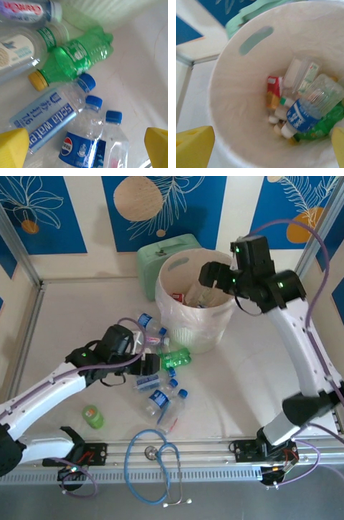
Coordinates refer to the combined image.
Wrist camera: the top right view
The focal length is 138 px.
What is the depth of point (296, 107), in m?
0.292
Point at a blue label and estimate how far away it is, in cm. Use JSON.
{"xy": [300, 117], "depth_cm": 28.0}
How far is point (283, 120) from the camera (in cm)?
37.1
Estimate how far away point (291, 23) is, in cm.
26.9
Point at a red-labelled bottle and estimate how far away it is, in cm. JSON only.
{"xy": [274, 90], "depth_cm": 36.6}
